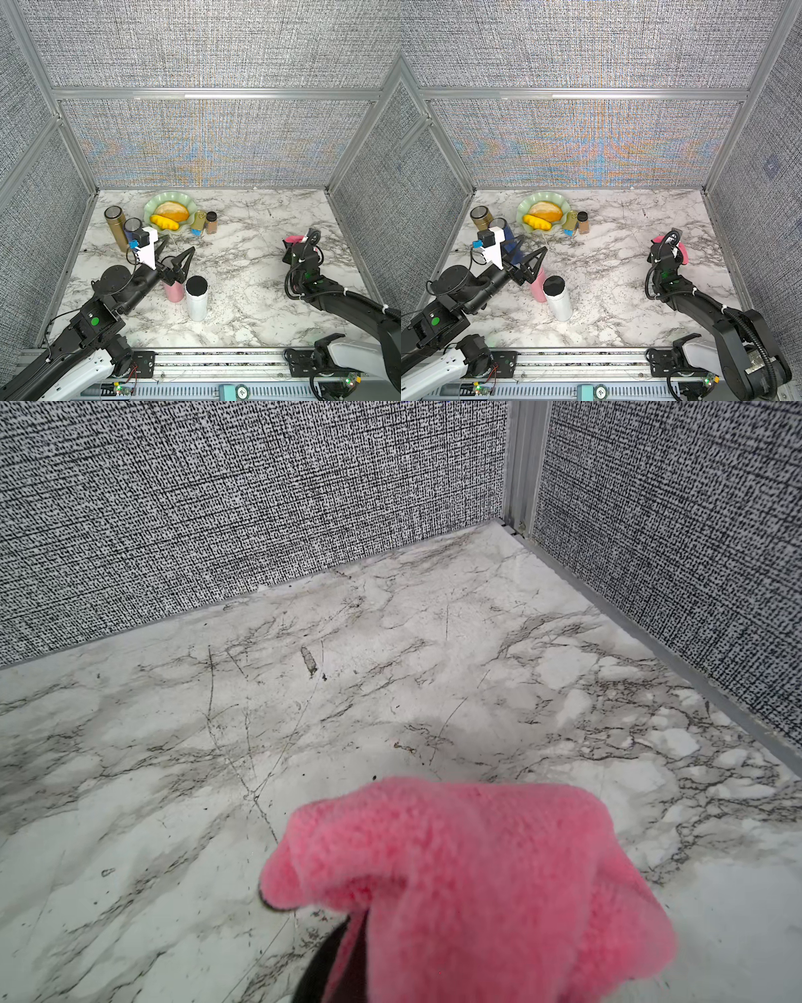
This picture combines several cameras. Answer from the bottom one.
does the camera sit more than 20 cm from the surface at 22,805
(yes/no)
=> yes
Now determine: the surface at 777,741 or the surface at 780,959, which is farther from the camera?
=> surface at 777,741
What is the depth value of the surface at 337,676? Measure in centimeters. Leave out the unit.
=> 32.6
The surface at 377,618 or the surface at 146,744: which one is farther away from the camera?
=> surface at 377,618
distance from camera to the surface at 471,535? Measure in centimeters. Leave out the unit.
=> 45.7
